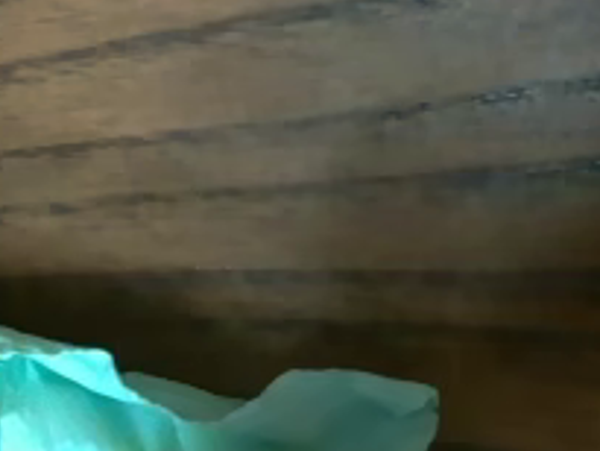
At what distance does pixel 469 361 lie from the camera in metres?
0.088

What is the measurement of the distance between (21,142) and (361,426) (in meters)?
0.045

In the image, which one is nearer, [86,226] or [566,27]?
[566,27]

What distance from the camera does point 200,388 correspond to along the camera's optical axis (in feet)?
0.324

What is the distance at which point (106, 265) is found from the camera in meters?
0.098

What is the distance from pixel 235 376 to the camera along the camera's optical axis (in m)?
0.097

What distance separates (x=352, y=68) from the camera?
83 mm

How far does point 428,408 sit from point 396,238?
0.054 ft

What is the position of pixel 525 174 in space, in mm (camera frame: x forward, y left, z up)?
(81, -18, 4)

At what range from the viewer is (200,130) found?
9.0cm

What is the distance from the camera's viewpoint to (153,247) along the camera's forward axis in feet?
0.313

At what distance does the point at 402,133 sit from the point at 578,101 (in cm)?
1.4

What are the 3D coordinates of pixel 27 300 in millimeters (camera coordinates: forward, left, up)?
(104, 31, -8)

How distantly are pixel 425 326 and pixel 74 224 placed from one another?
0.038 m

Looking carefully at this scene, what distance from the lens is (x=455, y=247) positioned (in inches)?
3.33

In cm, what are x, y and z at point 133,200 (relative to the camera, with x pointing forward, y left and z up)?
(9.5, 1.7, 0.2)

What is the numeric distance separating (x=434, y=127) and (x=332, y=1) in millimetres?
13

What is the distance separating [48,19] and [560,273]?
2.07 inches

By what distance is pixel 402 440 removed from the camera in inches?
3.51

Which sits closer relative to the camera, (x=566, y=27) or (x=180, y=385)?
(x=566, y=27)
